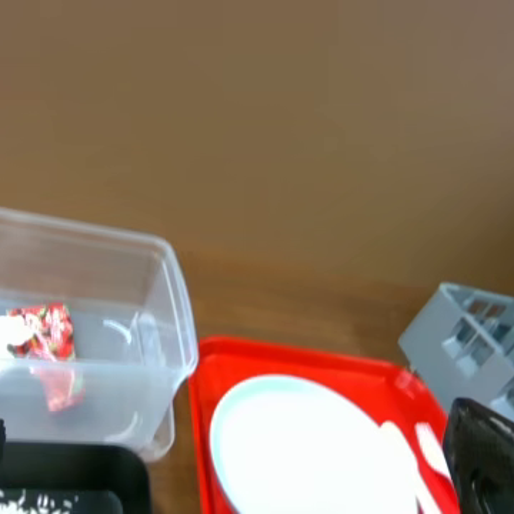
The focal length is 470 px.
Input: How far does the black tray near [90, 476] sit to either side of the jaws (mm)? Return JSON. Count right as positive.
Output: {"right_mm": -93}
Input: What's the depth of the black tray in this frame (mm)? Return JSON.
Output: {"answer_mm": 323}
